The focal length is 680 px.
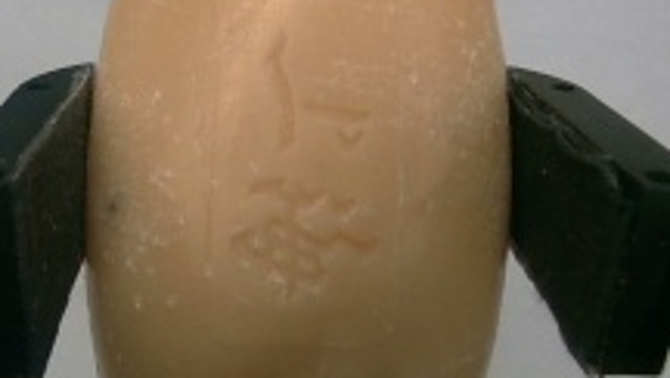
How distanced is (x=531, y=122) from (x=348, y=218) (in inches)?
1.18

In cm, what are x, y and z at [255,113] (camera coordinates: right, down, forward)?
(-0.9, -0.9, 7.6)

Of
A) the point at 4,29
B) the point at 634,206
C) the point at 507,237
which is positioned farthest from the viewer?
the point at 4,29

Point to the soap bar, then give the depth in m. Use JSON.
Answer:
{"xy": [299, 168], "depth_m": 0.077}

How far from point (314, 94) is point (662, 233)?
0.039 m

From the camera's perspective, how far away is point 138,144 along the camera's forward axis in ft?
0.259

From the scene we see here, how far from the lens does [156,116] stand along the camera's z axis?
0.257ft

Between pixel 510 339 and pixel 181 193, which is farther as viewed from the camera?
pixel 510 339

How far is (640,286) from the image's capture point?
7.8 centimetres

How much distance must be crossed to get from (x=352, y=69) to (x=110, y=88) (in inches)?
1.21

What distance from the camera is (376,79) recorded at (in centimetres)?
7.9

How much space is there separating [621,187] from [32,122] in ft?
0.219

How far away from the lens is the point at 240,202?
7.6cm

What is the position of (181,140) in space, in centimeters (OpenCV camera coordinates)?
(-1.8, -0.6, 7.7)

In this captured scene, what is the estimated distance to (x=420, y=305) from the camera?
3.22 inches

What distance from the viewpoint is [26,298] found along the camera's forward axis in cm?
7.1

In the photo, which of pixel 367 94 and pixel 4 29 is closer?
pixel 367 94

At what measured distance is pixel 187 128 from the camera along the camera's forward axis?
0.252 ft
